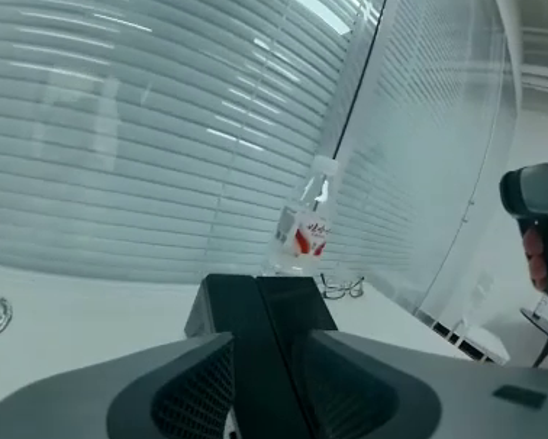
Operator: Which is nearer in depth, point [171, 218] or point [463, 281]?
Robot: point [171, 218]
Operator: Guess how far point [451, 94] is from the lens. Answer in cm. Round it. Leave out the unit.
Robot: 53
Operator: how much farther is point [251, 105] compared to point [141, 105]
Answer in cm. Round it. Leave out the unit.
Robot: 7
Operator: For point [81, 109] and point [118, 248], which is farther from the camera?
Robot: point [118, 248]
